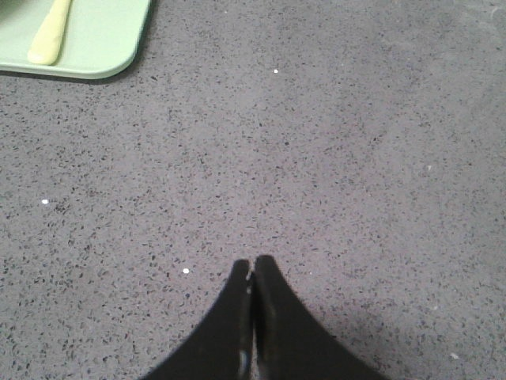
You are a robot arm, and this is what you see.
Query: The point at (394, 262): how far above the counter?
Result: 0mm
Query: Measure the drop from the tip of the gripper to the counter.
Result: 125mm
